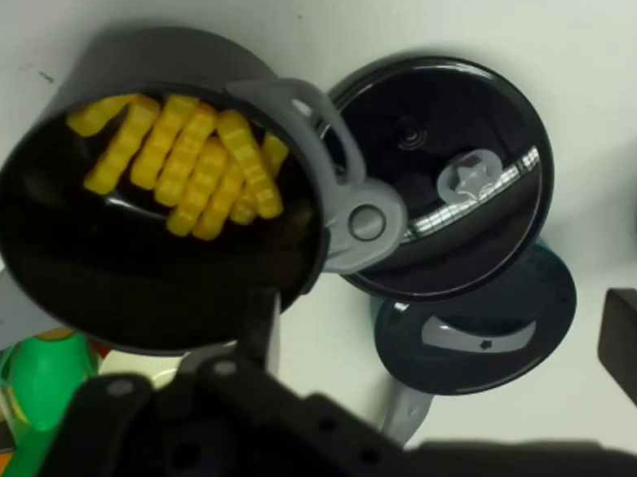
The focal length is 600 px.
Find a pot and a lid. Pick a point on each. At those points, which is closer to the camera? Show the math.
Pot: at (121, 281), depth ≈ 27.3 cm
Lid: at (458, 344), depth ≈ 32.3 cm
Compare the depths: 27.3 < 32.3
Closer: pot
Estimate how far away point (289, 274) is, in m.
0.25
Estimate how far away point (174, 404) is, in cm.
11.2
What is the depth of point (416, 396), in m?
0.37
